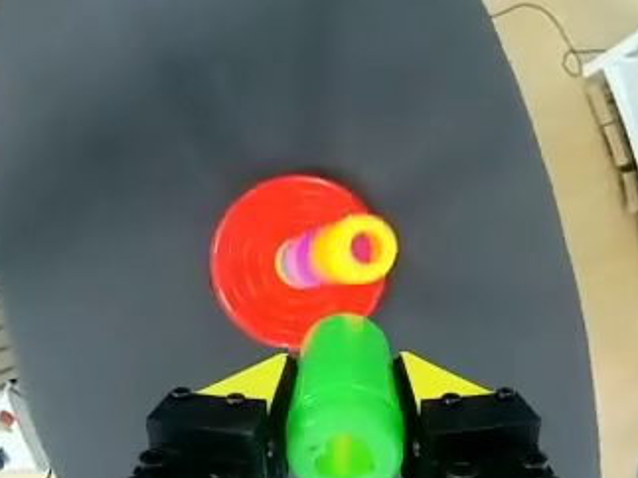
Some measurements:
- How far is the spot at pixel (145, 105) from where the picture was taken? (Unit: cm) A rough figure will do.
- roughly 41 cm
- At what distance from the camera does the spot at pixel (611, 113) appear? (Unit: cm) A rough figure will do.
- roughly 124 cm
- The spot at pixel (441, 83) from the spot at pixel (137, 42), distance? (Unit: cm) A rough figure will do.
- roughly 36 cm
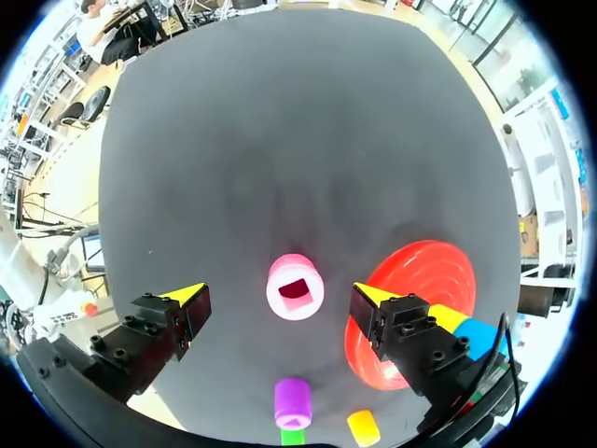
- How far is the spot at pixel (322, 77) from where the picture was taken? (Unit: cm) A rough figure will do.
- roughly 18 cm
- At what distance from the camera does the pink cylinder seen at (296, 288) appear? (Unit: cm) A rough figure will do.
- roughly 11 cm
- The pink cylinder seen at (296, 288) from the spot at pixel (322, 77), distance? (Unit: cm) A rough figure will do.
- roughly 21 cm
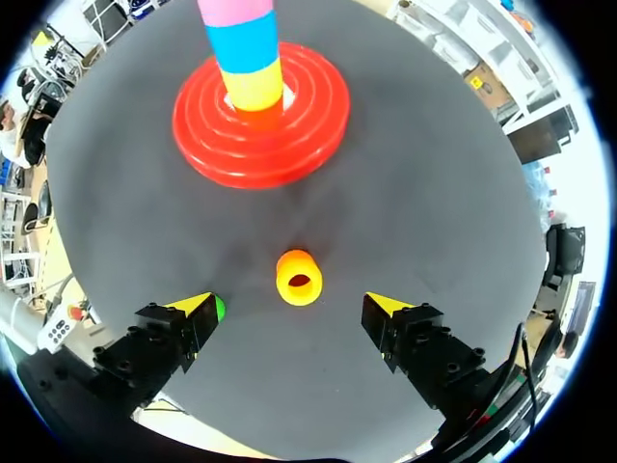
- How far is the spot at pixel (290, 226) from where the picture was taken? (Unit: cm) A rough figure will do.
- roughly 17 cm
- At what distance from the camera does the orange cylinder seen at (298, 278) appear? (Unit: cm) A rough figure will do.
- roughly 12 cm
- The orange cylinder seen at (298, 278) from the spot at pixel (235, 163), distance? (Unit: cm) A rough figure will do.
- roughly 10 cm
